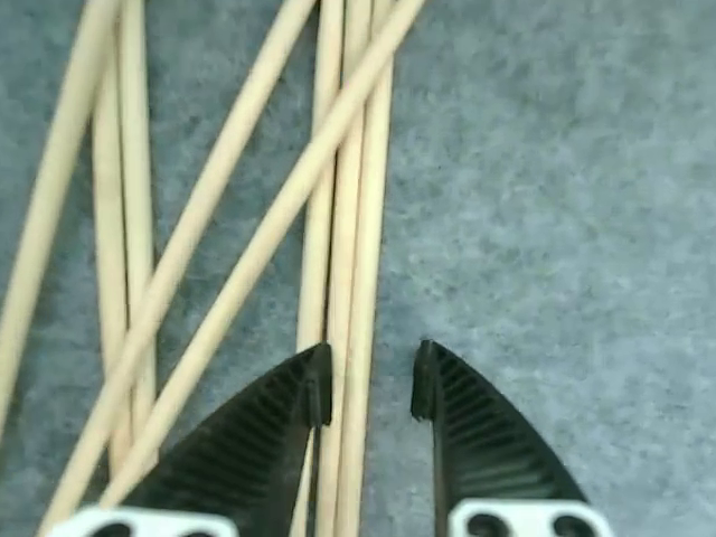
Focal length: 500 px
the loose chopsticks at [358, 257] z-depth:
12.3 cm
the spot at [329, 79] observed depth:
11.7 cm
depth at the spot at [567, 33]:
12.0 cm
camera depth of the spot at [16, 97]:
11.9 cm
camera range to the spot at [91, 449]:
12.3 cm
